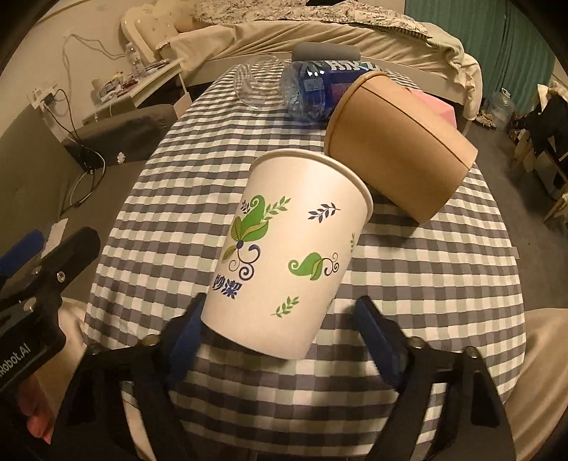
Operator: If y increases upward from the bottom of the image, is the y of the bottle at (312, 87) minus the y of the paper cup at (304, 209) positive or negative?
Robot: positive
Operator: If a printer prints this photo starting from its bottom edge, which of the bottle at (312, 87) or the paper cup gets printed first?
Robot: the paper cup
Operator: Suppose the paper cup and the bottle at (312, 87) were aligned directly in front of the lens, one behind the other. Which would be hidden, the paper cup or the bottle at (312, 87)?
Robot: the bottle
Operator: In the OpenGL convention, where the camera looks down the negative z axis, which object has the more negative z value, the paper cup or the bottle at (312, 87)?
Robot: the bottle
